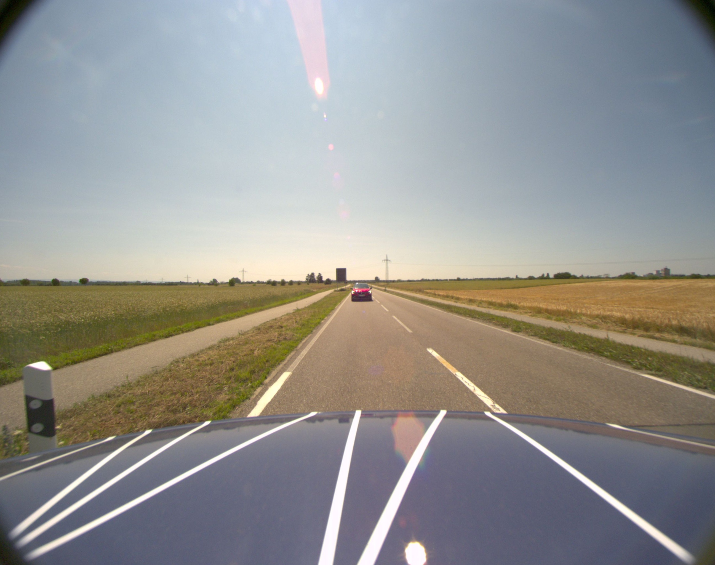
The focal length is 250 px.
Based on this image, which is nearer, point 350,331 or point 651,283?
point 350,331

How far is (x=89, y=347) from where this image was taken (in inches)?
334

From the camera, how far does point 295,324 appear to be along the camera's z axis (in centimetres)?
1029

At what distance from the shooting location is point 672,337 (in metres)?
9.35

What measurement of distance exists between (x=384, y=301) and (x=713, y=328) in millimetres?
16103

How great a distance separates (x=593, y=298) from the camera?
88.7 ft

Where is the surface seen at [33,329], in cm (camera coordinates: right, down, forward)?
(-978, 133, 754)

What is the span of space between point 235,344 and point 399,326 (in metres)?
5.54

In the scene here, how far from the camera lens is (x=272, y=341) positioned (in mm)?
7426

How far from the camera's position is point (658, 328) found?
392 inches

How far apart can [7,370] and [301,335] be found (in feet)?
23.5

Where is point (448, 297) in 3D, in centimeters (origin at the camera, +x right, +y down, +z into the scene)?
(1169, 157, 3261)

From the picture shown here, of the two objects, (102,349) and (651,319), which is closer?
(102,349)

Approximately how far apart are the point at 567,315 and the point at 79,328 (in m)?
21.9

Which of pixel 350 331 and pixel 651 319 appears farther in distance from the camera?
pixel 651 319

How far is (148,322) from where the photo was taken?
10.9 metres

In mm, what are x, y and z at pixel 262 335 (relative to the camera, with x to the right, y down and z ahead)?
(-3427, 1791, 8948)

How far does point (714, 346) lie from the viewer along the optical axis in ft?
27.0

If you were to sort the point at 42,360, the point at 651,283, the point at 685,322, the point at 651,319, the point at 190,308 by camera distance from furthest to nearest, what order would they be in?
the point at 651,283 → the point at 190,308 → the point at 651,319 → the point at 685,322 → the point at 42,360

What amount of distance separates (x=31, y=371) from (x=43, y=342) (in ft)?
7.38

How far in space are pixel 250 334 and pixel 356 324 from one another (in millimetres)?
4020

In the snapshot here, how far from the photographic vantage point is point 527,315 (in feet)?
51.1

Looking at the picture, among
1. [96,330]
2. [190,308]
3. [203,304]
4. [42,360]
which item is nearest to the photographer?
[42,360]
